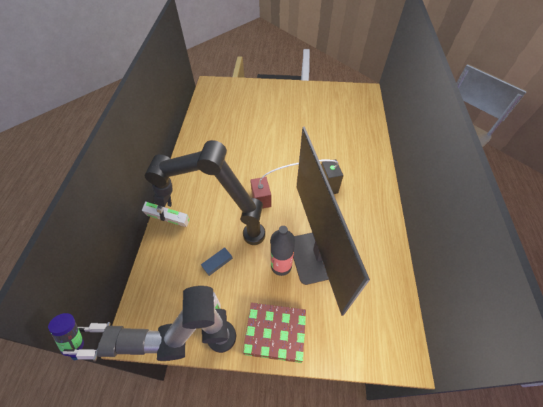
Given the box seen at (167, 214) and the bottle seen at (66, 334), return the one farther from the camera. Answer in a sentence. Answer: Ranking the box seen at (167, 214) and the bottle seen at (66, 334) by depth, the farther comes out as the box.
Find the depth of the block seen at (216, 261). Answer in a sentence. Answer: The depth of the block seen at (216, 261) is 49.9 in.
Say which is nearer to the lens: the monitor seen at (326, 235) or the spot at (156, 80). Answer in a sentence. Answer: When the monitor seen at (326, 235) and the spot at (156, 80) are compared by distance to the camera, the closer is the monitor seen at (326, 235).
What distance separates the spot at (446, 285) from the camera? Answer in a sentence. Answer: The distance from the camera to the spot at (446, 285) comes out to 39.7 in.
Tell me the distance between the bottle seen at (66, 334) and the monitor seen at (326, 235). Answer in a sentence. Answer: A straight line from the bottle seen at (66, 334) to the monitor seen at (326, 235) would be 31.4 in long.
Estimate the real-world distance between the spot at (446, 285) and the block seen at (216, 261). Answer in a sentence. Answer: The direct distance between the spot at (446, 285) and the block seen at (216, 261) works out to 32.9 in.
Does the gap between the lens and the spot at (469, 288) exceed 20 in? (Y/N) Answer: Y
